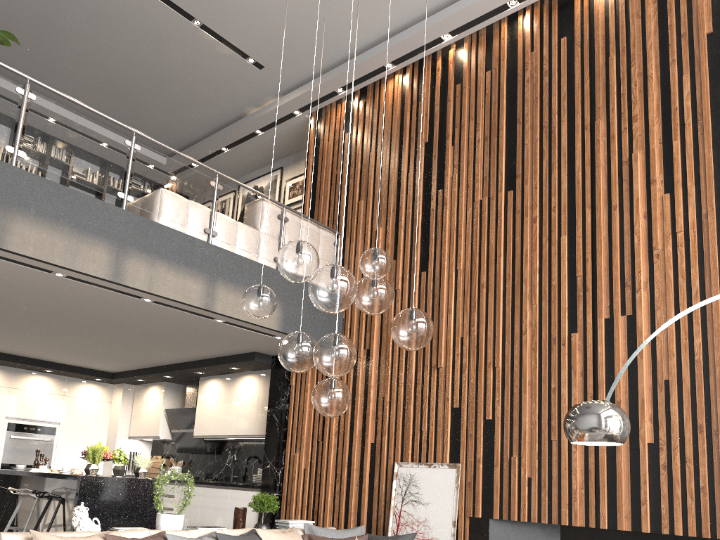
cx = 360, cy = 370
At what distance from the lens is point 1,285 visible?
5.03 meters

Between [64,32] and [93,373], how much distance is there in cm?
438

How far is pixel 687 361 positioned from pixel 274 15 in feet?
17.2

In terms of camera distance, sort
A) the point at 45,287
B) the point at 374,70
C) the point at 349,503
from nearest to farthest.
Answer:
the point at 45,287
the point at 349,503
the point at 374,70

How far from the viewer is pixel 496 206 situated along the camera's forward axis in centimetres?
570

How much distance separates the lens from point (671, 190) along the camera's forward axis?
15.4 feet

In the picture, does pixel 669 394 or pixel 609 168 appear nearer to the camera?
pixel 669 394

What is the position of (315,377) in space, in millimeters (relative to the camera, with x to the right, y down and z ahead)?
(-497, 86, 6856)

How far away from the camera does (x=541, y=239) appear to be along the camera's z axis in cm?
534

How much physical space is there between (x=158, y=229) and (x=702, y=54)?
4.46 m

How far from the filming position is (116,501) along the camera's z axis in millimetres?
6266

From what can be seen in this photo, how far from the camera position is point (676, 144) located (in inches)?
184

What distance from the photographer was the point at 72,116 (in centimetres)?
468

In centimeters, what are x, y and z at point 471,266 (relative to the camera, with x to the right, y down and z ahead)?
(104, -97, 576)

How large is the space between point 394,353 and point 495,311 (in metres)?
1.15

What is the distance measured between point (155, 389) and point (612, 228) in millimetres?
6765

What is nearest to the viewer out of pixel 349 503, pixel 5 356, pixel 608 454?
pixel 608 454

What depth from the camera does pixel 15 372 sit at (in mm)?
8574

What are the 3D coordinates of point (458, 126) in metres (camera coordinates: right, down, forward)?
(0.98, -2.44, 6.15)

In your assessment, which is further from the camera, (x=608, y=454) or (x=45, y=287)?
(x=45, y=287)

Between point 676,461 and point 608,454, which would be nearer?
point 676,461

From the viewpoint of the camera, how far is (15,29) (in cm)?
682

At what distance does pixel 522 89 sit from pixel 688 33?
1.40 metres
